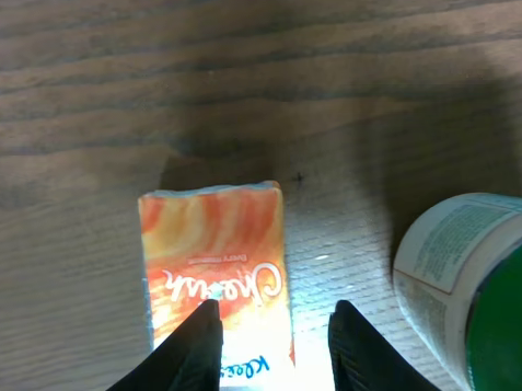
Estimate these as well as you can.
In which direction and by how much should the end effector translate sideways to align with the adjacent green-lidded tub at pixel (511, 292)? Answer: Around 5.6 cm right.
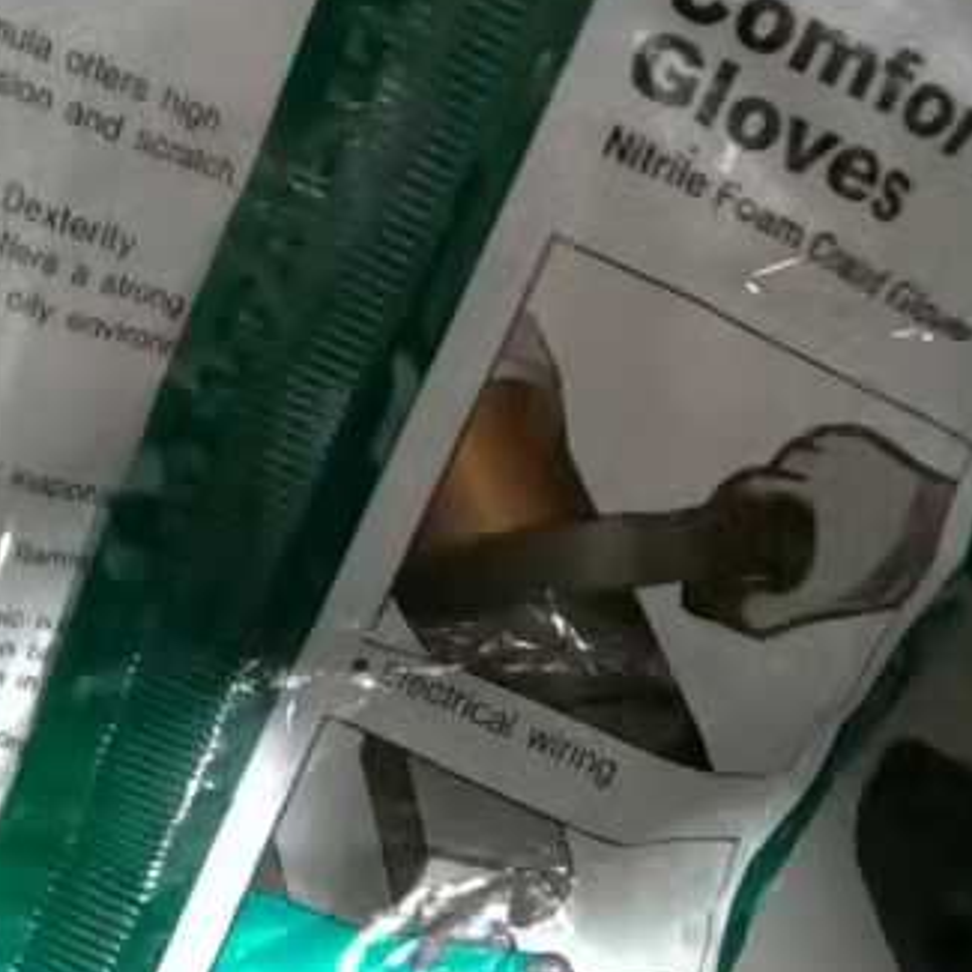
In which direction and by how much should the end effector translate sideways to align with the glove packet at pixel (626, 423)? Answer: Around 2.4 cm right.
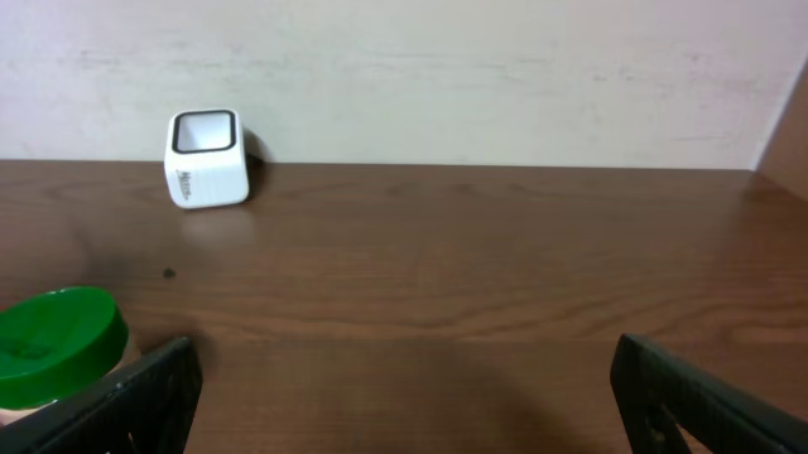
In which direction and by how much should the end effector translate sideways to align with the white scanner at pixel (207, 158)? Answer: Around 22.3 cm left.
